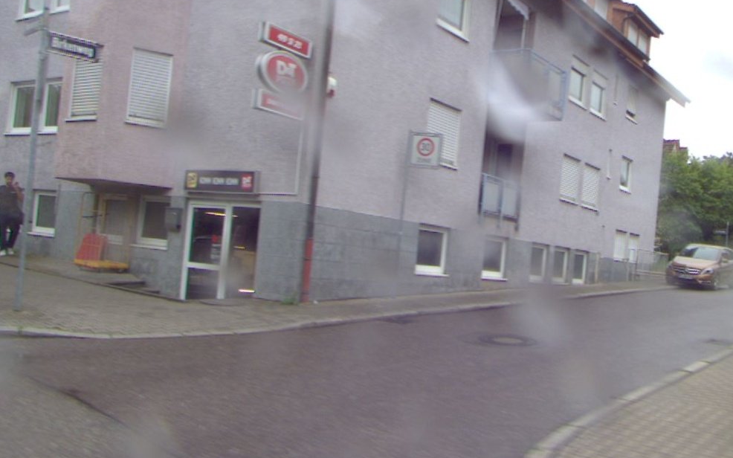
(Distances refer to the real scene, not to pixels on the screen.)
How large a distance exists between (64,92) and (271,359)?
9769 mm

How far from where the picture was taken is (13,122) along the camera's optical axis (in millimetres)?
19713

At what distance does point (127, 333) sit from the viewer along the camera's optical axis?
31.3ft

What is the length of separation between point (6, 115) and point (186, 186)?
7.60 m

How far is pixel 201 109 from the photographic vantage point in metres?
14.7

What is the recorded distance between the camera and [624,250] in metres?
28.1

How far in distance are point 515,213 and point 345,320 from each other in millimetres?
8175

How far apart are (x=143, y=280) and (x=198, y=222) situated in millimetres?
1693

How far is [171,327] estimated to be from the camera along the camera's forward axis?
32.8ft

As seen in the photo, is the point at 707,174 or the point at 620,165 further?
the point at 707,174

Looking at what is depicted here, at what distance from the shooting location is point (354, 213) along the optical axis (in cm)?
1373

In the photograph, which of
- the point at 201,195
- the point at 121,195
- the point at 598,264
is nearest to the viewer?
the point at 201,195

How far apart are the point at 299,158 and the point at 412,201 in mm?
3007

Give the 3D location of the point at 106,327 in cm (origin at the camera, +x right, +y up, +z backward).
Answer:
(-318, -119, -962)

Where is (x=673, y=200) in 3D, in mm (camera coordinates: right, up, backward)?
(16773, 1540, -38215)

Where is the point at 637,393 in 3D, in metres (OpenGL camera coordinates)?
(2.85, -1.66, -7.36)

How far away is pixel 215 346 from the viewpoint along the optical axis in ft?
30.0

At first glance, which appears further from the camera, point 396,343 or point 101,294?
point 101,294

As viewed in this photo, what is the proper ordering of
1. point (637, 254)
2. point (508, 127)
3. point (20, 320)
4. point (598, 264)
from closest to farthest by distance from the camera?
point (20, 320) → point (508, 127) → point (598, 264) → point (637, 254)

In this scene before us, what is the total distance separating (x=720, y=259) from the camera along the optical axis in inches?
983

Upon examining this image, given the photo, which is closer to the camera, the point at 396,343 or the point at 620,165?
the point at 396,343

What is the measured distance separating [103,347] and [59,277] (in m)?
6.49

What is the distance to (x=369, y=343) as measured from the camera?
9.82 meters
